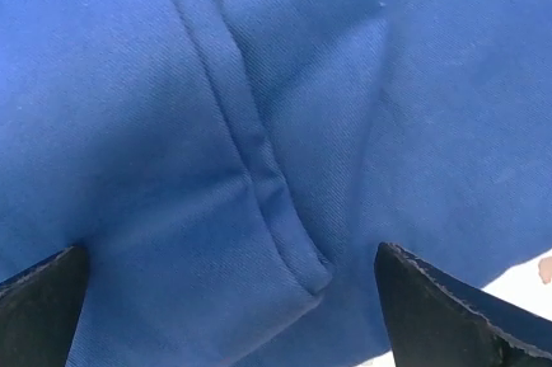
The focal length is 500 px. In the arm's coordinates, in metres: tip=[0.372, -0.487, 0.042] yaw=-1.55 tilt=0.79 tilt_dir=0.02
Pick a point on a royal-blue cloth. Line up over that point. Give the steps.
Royal-blue cloth: at (227, 76)
Spot straight below the gripper: (231, 252)
Gap right in the image ≈ -0.001 m
Gap up in the image ≈ 0.050 m
Image right, in the arm's axes = (cos(yaw), sin(yaw)) = (cos(-1.55), sin(-1.55)) = (0.021, -1.000)
Image up, in the arm's axes = (-sin(yaw), cos(yaw)) = (1.000, 0.021)
Move = gap right × image right + gap up × image up = -0.001 × (0.021, -1.000) + 0.050 × (1.000, 0.021) = (0.050, 0.002) m
Goal = tip + move = (0.372, -0.487) + (0.050, 0.002) = (0.422, -0.485) m
Distance to move = √(0.050² + 0.002²) = 0.050 m
Already lined up (within 0.02 m)? 0.050 ≥ 0.02, so no
